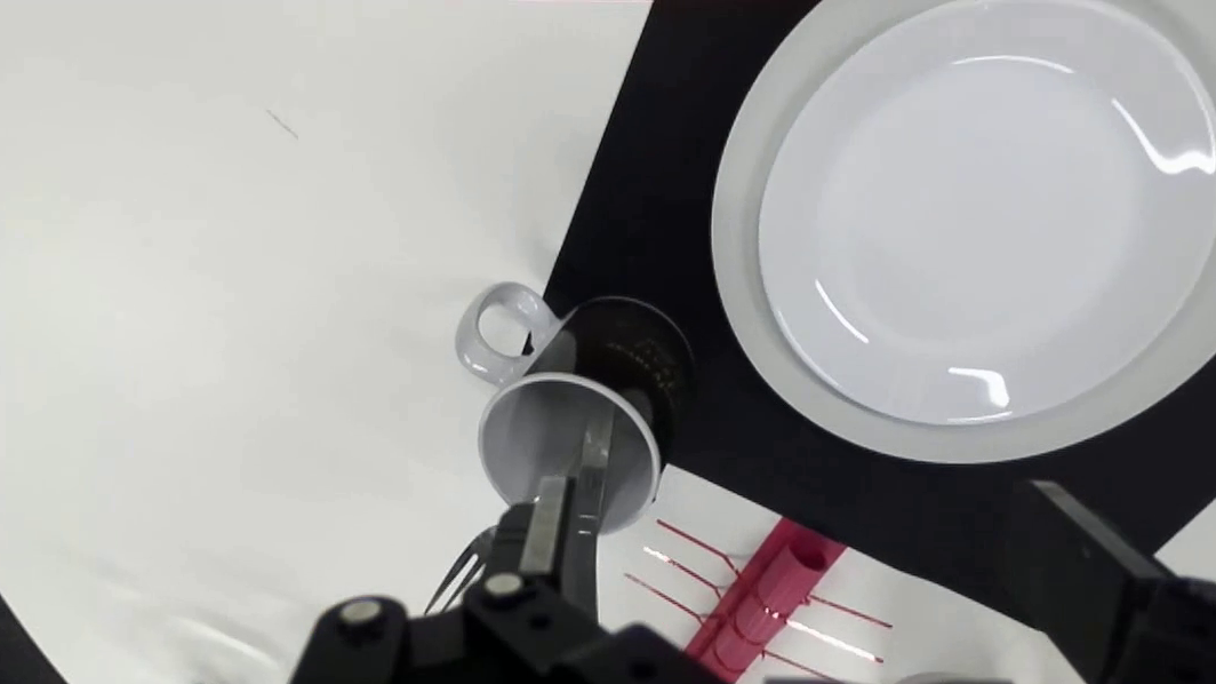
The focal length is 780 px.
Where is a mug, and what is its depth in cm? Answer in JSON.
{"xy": [607, 364], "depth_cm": 35.8}
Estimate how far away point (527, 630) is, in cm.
10.5
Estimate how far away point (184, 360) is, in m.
0.515
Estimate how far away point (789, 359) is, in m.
0.397
